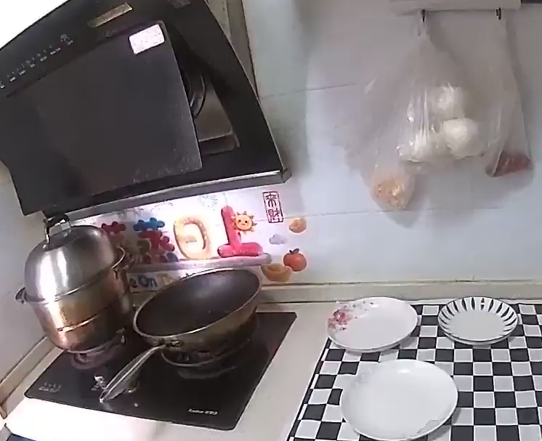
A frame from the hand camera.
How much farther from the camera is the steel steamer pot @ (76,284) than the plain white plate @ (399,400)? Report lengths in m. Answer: approximately 0.281 meters
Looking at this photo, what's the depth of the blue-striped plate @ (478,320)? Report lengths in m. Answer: approximately 0.915 meters
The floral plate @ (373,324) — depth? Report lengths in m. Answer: approximately 1.008 meters
